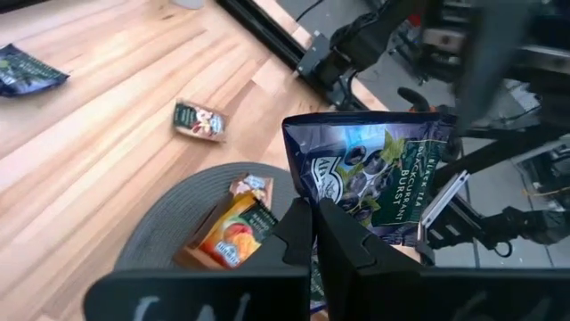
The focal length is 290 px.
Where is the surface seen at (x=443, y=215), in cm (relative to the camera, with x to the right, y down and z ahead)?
(40.0, 13.3, 73.2)

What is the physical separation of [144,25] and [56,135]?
0.749ft

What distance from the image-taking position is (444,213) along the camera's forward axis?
2.394ft

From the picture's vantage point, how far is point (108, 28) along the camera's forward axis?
1.296 feet

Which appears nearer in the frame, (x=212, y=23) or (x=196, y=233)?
(x=196, y=233)

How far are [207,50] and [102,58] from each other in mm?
168

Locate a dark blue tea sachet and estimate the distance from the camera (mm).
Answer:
(374, 174), 111 mm

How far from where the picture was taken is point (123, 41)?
0.400m

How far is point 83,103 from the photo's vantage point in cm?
33.0

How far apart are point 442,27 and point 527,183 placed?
509.3 cm

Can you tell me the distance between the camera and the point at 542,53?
0.496 ft

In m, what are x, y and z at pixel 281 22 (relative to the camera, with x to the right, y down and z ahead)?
(-0.013, -0.326, 0.667)

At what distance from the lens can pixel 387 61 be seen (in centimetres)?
341.2

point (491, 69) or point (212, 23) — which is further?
point (212, 23)

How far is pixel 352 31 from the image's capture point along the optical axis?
1.736ft

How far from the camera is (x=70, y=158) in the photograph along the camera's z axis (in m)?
0.297

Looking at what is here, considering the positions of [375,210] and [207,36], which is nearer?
[375,210]

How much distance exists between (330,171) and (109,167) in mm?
300
